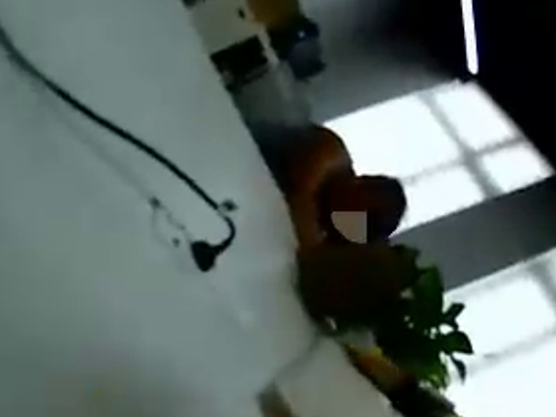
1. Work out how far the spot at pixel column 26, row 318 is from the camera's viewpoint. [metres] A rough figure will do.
0.20 m
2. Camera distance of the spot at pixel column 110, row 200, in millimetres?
341 mm
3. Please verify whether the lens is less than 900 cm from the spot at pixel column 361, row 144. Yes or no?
yes
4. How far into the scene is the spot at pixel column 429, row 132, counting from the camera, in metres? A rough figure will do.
3.75 m
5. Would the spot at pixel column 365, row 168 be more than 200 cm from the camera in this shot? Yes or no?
yes
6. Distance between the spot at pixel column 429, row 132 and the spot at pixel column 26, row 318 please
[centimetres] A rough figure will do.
396 cm
